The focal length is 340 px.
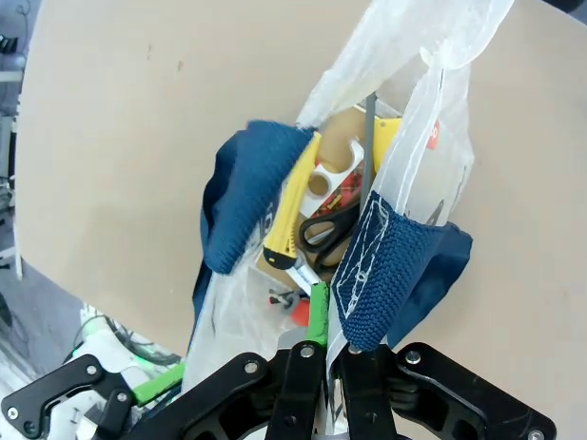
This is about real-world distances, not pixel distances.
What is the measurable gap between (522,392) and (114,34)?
2.445 feet

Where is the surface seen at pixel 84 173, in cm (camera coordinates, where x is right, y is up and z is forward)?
(-31.5, 7.1, 44.7)

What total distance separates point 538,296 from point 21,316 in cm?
322.1

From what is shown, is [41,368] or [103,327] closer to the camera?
[103,327]

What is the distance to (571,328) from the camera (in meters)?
0.314

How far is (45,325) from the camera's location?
2031 millimetres

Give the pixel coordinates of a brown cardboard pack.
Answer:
(343,135)

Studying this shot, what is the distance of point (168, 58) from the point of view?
1.216ft

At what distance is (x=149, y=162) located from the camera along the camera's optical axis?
411 mm

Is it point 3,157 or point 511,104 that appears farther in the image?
point 3,157

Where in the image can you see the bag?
(410, 59)

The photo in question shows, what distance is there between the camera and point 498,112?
29.3 centimetres

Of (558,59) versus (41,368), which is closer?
(558,59)

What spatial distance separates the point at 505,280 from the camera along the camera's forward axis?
32.9cm

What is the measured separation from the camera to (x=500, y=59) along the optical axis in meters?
0.279

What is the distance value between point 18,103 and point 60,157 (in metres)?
1.956

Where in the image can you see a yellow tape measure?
[287, 216]

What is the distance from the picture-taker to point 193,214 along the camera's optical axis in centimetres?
41.1

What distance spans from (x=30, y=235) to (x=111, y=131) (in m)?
0.319

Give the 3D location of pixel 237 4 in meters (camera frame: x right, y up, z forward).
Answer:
(-0.064, 0.246, 0.334)
